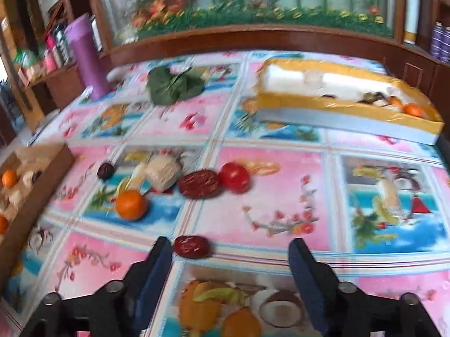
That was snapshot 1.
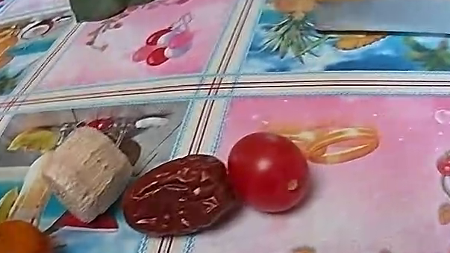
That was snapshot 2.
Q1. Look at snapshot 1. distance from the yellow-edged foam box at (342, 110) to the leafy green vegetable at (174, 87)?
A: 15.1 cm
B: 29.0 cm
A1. B

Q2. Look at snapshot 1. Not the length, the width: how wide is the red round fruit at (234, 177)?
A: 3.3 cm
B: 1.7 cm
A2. A

